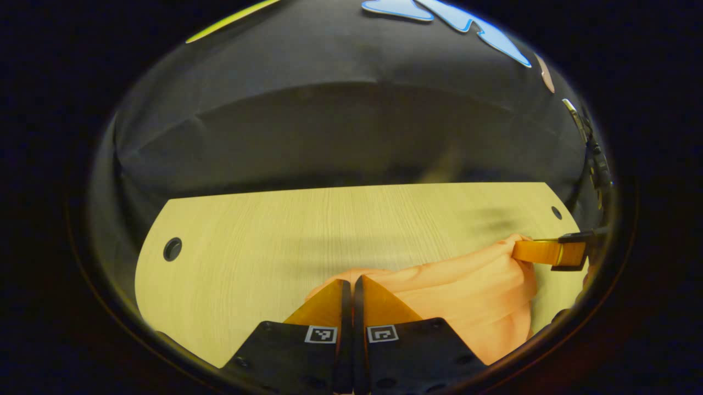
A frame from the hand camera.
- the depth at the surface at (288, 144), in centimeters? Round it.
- That's 24 cm.
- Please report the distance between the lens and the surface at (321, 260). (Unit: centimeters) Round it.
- 24 cm, roughly.
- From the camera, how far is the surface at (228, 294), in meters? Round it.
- Approximately 0.18 m.
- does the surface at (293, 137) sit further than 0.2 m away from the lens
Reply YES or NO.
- YES.
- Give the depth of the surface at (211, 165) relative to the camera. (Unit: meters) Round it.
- I'd say 0.24 m.
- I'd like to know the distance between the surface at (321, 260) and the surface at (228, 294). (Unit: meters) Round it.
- About 0.16 m apart.
